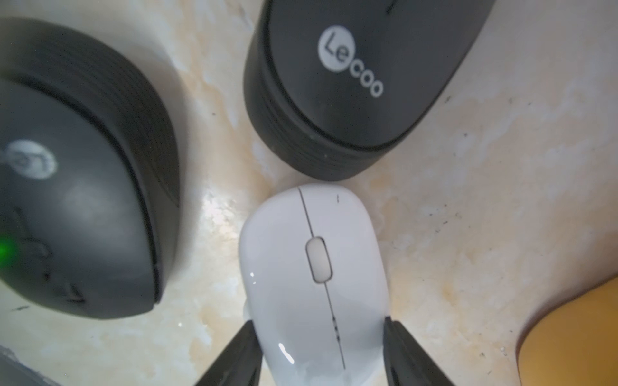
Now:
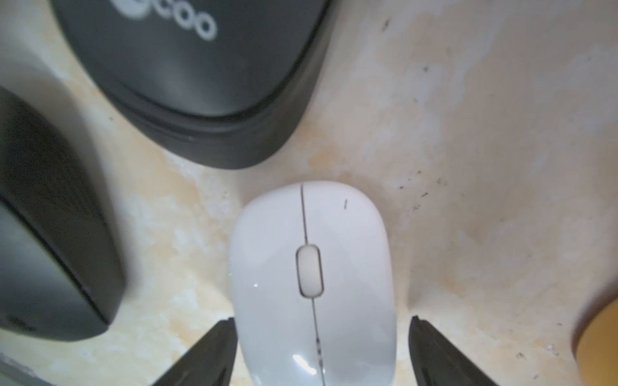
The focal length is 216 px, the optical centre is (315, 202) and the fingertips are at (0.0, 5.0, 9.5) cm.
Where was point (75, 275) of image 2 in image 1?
[156, 251]
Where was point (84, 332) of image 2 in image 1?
[125, 310]
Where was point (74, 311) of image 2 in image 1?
[139, 286]
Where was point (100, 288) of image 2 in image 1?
[164, 267]
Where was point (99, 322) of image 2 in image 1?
[151, 300]
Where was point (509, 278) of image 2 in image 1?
[486, 293]
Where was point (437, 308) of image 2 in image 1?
[434, 312]
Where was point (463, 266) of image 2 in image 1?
[458, 280]
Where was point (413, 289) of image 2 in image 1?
[421, 295]
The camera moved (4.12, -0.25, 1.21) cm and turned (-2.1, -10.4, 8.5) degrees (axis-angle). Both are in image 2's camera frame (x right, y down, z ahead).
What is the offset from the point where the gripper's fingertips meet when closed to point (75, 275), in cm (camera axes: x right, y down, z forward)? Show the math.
In image 1: (156, 251)
Lens distortion: small
With the camera's turn undone = (156, 251) rotated by (2.1, 10.4, -8.5) degrees = (218, 256)
Parallax in x = 218 − 75 = 143 px
Pixels from centre = 218 − 315 = -97 px
Depth = (focal length × move right − pixels from centre × move ahead) ÷ parallax = (216 × 4.12 − (-97) × 1.21) ÷ 143 = (889.92 − (-117.37)) ÷ 143 = 1007.29 ÷ 143 = 7.0 cm
Right of the camera ≈ -7.8 cm
Down from the camera ≈ 2.2 cm
Offset = (right, down, depth) − fingertips = (-7.8, 2.2, 7.0) − (0.0, 5.0, 9.5) = (-7.8, -2.8, -2.5) cm
Would closing now pinch that exact spot? no
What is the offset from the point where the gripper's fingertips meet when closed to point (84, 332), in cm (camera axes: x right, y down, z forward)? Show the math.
In image 1: (125, 310)
Lens distortion: small
With the camera's turn undone = (125, 310) rotated by (2.1, 10.4, -8.5) degrees = (202, 309)
Parallax in x = 202 − 84 = 118 px
Pixels from centre = 202 − 315 = -113 px
Depth = (focal length × move right − pixels from centre × move ahead) ÷ parallax = (216 × 4.12 − (-113) × 1.21) ÷ 118 = (889.92 − (-136.73)) ÷ 118 = 1026.65 ÷ 118 = 8.7 cm
Right of the camera ≈ -9.4 cm
Down from the camera ≈ 4.9 cm
Offset = (right, down, depth) − fingertips = (-9.4, 4.9, 8.7) − (0.0, 5.0, 9.5) = (-9.4, -0.1, -0.8) cm
Would closing now pinch that exact spot? no
